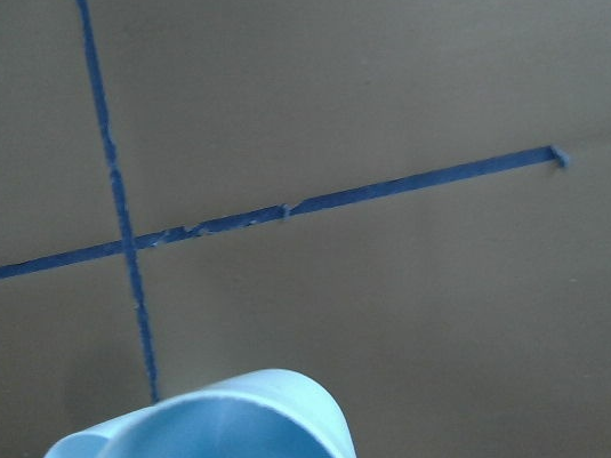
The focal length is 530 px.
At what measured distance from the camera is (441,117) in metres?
0.355

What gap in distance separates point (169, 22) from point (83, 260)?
0.194m

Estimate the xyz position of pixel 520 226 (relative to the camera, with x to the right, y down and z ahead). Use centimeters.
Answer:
(14.1, -0.2, 34.4)

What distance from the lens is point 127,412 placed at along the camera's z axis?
403 mm

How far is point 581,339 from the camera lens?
0.336 meters

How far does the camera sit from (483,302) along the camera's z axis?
0.349 meters

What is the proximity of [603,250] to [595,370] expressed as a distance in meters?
0.076

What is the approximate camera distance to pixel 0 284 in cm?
42.8

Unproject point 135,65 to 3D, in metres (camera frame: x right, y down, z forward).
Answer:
(-0.130, -0.125, 0.404)

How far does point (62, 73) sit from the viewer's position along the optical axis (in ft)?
1.369

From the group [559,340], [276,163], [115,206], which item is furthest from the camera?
[115,206]

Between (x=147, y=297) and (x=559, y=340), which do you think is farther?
(x=147, y=297)

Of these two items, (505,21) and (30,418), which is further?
(30,418)

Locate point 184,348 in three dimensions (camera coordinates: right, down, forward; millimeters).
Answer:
(-89, 89, 394)

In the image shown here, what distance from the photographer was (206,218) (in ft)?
1.282

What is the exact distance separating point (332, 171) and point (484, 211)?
0.106 meters

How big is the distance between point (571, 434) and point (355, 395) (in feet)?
0.458

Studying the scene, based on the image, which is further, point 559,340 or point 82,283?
point 82,283

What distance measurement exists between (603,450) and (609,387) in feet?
0.132

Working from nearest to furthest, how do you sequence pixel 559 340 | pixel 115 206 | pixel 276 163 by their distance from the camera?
pixel 559 340 < pixel 276 163 < pixel 115 206

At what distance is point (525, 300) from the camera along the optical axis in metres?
0.343

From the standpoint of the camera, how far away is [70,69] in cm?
41.6

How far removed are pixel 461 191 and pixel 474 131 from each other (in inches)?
1.59
